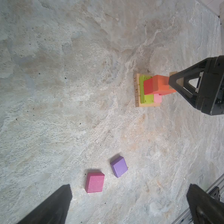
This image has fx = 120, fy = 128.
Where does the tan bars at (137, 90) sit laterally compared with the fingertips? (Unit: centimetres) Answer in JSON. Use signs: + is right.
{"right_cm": 2.2}
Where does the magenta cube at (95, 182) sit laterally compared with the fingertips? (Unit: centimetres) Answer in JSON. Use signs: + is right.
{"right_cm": -6.3}
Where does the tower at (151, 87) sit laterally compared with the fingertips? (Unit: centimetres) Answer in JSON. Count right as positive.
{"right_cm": 5.3}
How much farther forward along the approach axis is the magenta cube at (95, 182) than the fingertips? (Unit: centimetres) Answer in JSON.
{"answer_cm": 10.1}
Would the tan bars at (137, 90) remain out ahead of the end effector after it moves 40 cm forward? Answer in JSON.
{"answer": false}
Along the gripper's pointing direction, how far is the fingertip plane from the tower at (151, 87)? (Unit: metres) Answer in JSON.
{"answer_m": 0.212}
